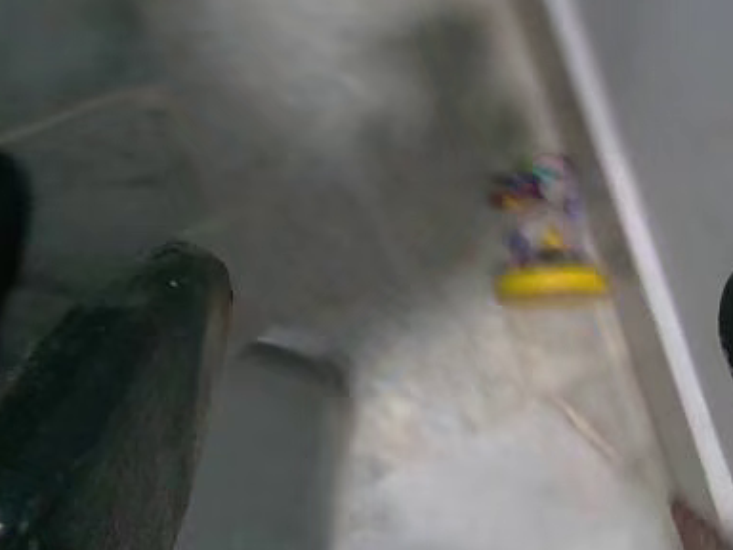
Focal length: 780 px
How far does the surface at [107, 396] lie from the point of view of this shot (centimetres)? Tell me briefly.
The distance from the camera to the surface at [107, 396] is 6.7 centimetres.

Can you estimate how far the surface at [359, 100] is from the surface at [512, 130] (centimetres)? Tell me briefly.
The surface at [512, 130] and the surface at [359, 100] sit about 12.7 centimetres from each other.

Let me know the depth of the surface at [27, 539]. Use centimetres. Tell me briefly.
The distance from the camera to the surface at [27, 539] is 5.8 centimetres.

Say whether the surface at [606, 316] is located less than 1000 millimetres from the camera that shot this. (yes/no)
Yes

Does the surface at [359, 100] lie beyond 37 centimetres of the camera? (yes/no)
Yes

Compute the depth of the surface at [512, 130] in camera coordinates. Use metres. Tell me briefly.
The camera is separated from the surface at [512, 130] by 0.627 metres.

